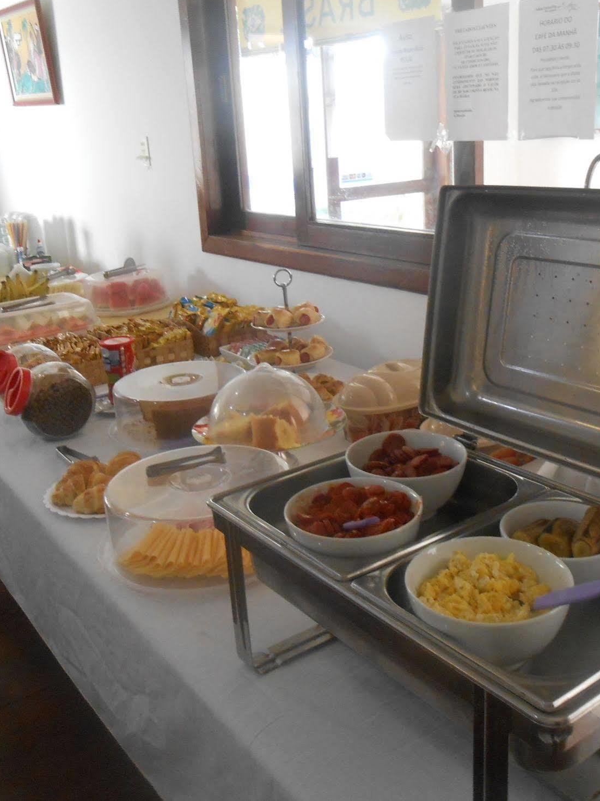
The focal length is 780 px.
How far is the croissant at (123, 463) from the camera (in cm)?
116.0
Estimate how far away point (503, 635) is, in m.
0.550
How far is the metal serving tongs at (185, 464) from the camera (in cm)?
99.7
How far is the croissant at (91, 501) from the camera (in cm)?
105.5
